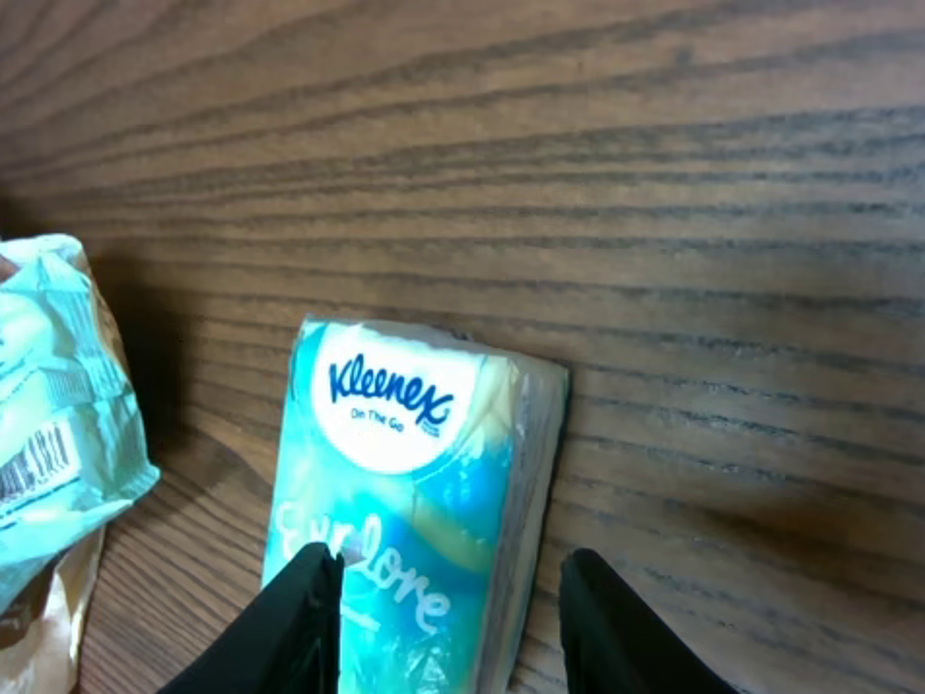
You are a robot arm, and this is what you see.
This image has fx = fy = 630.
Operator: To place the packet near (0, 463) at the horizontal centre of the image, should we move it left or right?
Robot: Right
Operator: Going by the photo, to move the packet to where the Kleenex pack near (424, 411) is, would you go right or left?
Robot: Right
